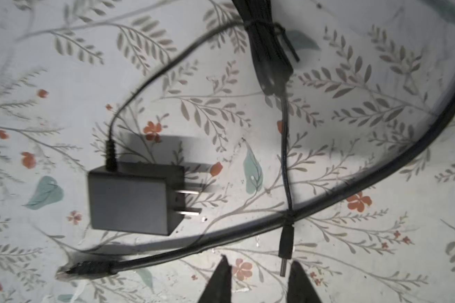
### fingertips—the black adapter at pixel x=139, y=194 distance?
3.1 inches

